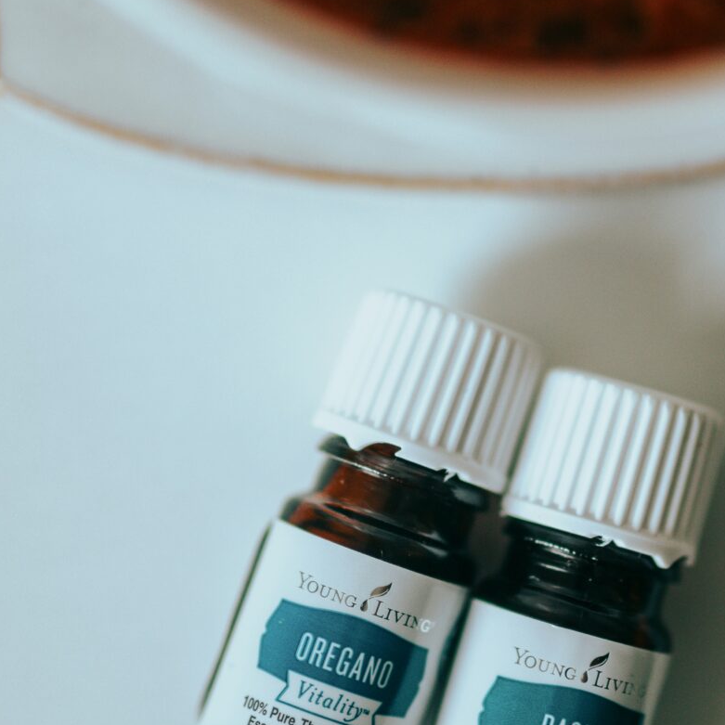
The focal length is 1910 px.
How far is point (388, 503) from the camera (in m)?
0.201
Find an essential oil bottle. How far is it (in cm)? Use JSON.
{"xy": [368, 567], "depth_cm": 19.5}
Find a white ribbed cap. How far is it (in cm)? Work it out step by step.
Location: (433, 387)
Edge pixels: (340, 356), (525, 420)
Size in pixels = sqrt((525 - 340)^2 + (420 - 356)^2) = 196 px
Real size: about 2.0 cm
Depth = focal length * real size / size in pixels = 1910 * 2.0 / 196 = 19.5 cm
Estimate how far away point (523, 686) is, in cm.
19.5
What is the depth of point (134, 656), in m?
0.219
